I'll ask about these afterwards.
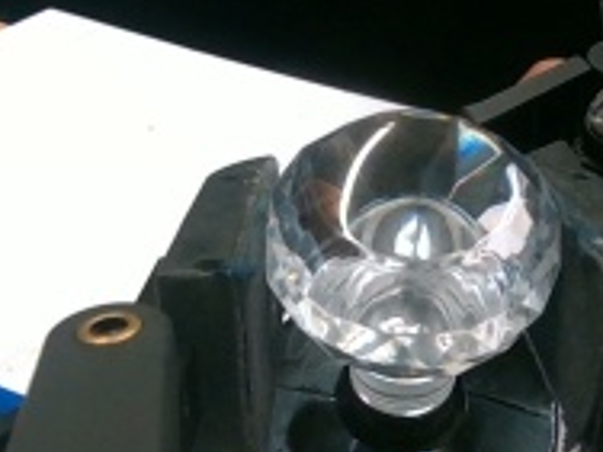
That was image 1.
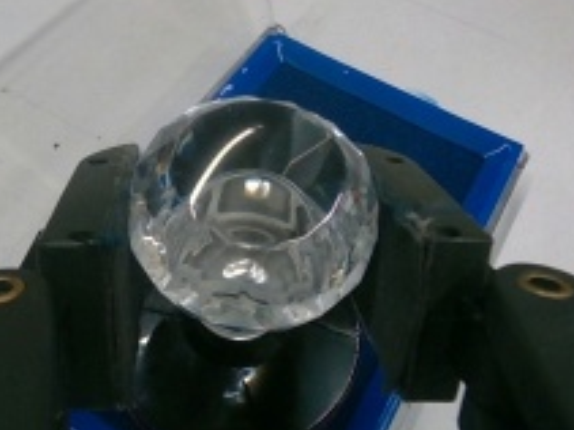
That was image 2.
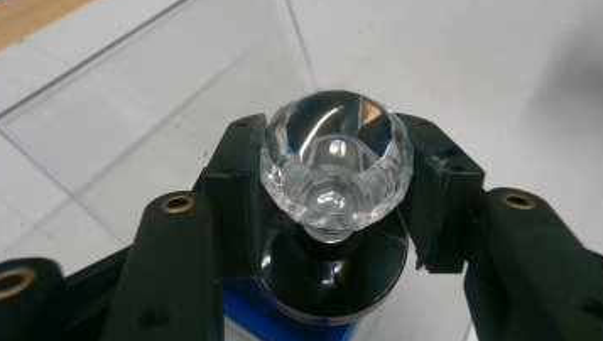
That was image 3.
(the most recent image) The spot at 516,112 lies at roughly 24.3 centimeters from the camera.
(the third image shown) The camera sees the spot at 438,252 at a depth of 8.0 centimeters.
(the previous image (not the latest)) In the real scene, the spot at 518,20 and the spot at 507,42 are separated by 1.4 centimeters, point to point.
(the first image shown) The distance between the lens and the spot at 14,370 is 27.4 centimeters.
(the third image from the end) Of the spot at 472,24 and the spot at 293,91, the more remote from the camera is the spot at 472,24.
